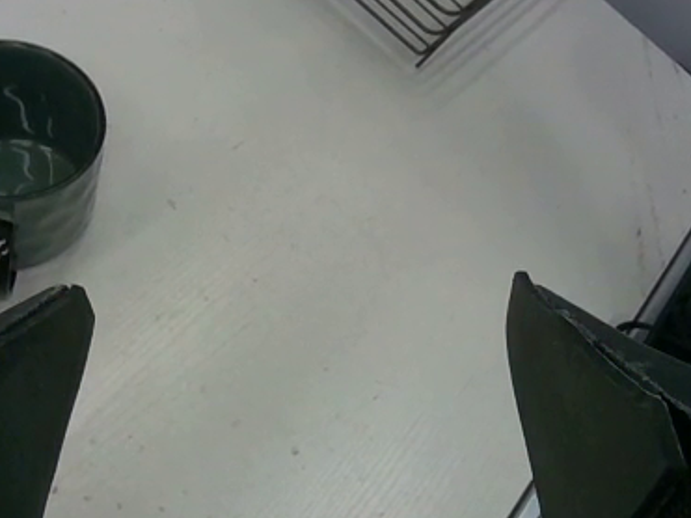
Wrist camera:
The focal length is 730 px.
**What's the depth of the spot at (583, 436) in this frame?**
roughly 11.4 cm

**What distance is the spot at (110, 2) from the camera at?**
roughly 48.0 cm

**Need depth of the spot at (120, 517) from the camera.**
roughly 35.8 cm

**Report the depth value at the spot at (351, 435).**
roughly 41.6 cm

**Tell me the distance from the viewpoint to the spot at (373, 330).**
roughly 44.7 cm

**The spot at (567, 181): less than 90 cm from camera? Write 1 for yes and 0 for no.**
1

